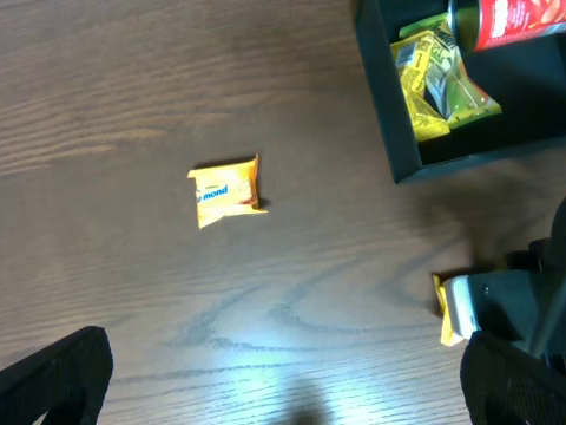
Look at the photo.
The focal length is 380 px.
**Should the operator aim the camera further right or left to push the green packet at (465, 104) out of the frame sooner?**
left

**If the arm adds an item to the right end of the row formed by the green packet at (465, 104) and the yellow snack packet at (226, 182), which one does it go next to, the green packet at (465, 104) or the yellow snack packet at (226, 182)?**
the green packet

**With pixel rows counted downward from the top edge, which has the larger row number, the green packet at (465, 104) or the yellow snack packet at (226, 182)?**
the yellow snack packet

